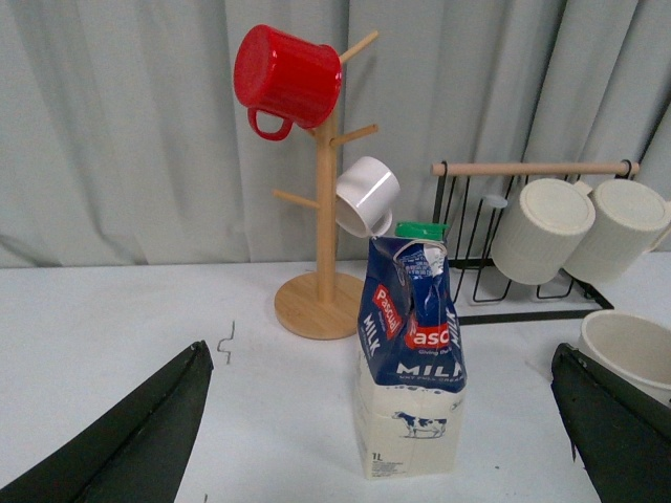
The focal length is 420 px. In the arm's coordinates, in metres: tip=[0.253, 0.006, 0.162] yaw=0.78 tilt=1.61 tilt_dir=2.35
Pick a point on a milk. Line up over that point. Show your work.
Milk: at (411, 357)
Spot straight below the gripper: below the picture
Error right in the picture ~ 0.043 m
Error up in the picture ~ 0.122 m
Picture right, in the arm's axes = (cos(yaw), sin(yaw)) = (cos(0.78), sin(0.78)) = (0.711, 0.703)
Picture up, in the arm's axes = (-sin(yaw), cos(yaw)) = (-0.703, 0.711)
Move = error right * picture right + error up * picture up = 0.043 * (0.711, 0.703) + 0.122 * (-0.703, 0.711) = (-0.055, 0.117) m
Target = tip + move = (0.253, 0.006) + (-0.055, 0.117) = (0.198, 0.123) m
Distance to move = sqrt((-0.055)**2 + 0.117**2) = 0.129 m
Already lined up (within 0.02 m)? 0.129 >= 0.02, so no
